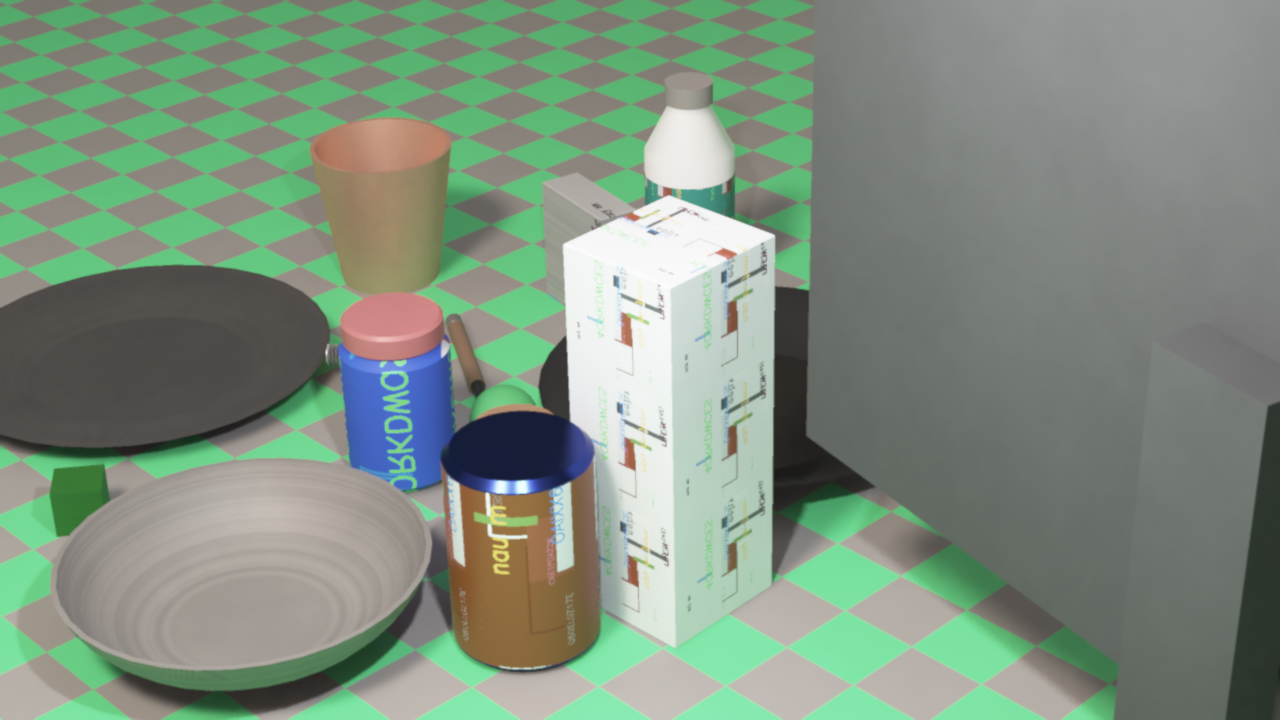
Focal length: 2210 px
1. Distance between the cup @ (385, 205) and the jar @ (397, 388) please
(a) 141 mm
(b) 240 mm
(b)
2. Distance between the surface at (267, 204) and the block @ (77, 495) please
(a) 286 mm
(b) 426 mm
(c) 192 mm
(b)
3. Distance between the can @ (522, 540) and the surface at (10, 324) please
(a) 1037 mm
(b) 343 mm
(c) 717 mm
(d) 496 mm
(d)
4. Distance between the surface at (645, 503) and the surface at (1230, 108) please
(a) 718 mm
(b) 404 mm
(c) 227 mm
(b)
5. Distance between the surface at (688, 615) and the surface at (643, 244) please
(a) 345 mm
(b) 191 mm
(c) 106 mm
(b)
